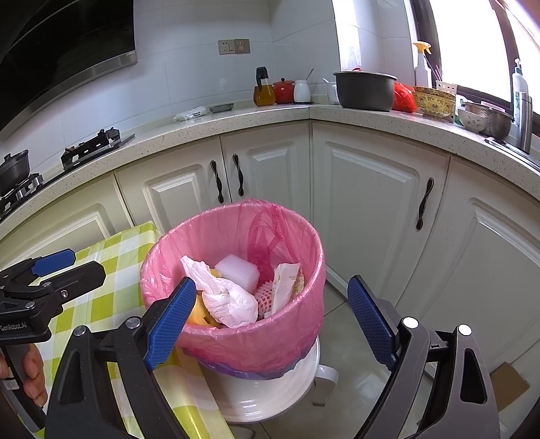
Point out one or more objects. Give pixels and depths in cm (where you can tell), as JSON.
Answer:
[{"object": "pot", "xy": [365, 90], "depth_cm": 42.4}, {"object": "bin", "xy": [243, 347], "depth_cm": 16.7}, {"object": "stove", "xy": [89, 148]}, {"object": "plastic bag", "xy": [226, 299], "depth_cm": 29.0}]

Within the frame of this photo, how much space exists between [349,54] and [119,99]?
1055 millimetres

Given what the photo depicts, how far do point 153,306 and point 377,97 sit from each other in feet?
1.952

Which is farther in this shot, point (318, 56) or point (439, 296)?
point (318, 56)

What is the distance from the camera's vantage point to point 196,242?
0.349 meters

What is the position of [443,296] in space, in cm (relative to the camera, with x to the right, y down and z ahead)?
(44.1, 19.4, 37.5)

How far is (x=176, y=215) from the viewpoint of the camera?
0.556 metres

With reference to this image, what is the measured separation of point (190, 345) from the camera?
0.599 feet

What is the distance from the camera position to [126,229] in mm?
492

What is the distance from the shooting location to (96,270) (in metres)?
0.109

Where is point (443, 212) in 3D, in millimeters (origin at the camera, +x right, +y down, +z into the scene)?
(373, -18, 344)

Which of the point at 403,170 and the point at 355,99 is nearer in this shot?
the point at 403,170

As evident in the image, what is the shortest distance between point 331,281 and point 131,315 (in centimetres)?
78.2

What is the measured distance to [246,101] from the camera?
0.965 m

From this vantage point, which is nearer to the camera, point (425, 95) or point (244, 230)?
point (244, 230)

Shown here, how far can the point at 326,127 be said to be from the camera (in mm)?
578

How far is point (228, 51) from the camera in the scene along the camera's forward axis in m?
0.842

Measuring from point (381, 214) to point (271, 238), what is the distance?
1.099 feet
